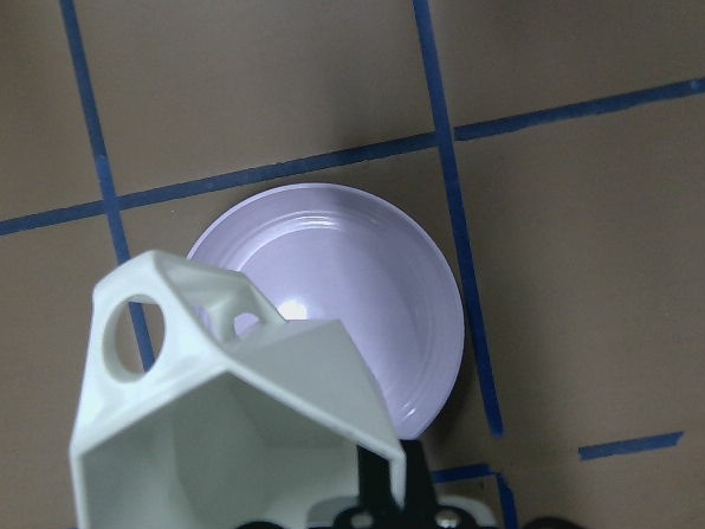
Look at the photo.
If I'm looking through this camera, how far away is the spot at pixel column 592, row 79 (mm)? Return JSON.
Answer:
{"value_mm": 369}
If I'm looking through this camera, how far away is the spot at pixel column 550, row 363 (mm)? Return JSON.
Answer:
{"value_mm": 391}
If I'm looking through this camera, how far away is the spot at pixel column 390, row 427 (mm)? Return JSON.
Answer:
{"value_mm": 153}
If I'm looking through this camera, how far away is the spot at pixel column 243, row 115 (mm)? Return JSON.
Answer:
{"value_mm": 385}
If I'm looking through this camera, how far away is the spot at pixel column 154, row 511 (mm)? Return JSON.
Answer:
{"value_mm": 165}
